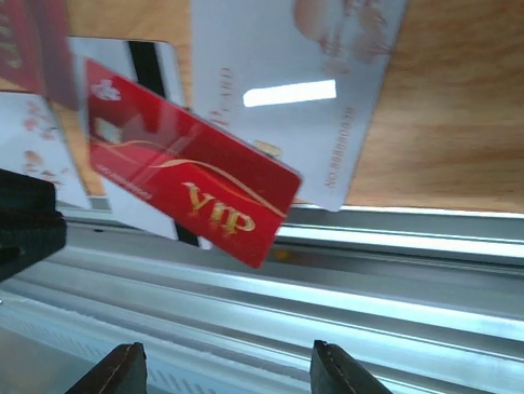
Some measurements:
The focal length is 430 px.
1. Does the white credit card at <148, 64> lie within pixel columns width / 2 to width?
No
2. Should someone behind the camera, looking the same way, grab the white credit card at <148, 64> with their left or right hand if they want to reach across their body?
Right
